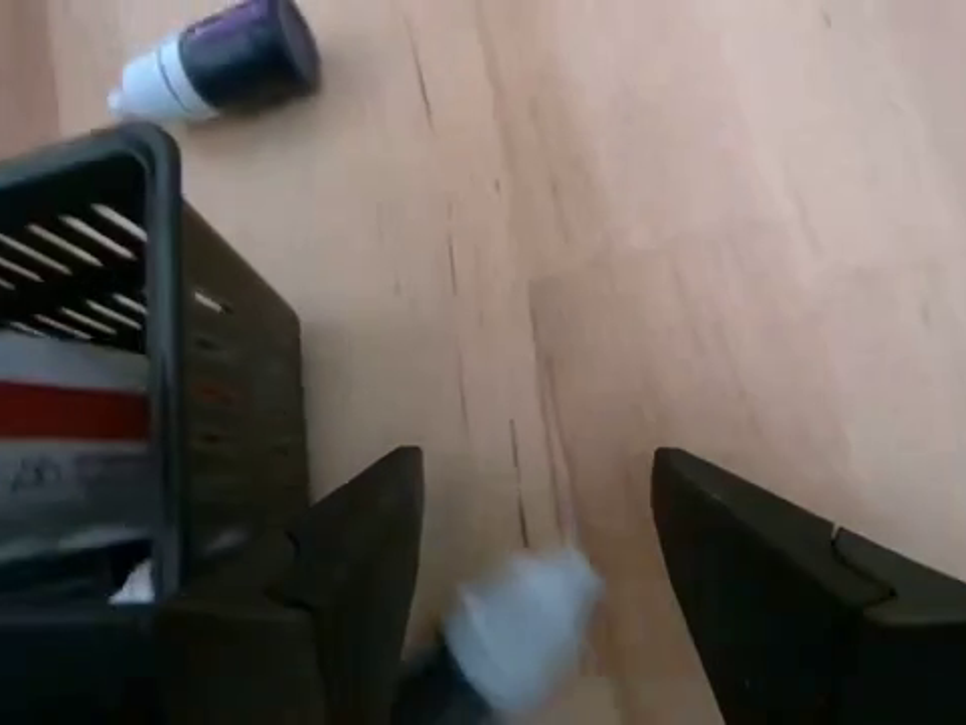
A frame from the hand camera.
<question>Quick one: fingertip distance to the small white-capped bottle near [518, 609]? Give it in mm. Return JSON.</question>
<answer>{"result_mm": 25}</answer>
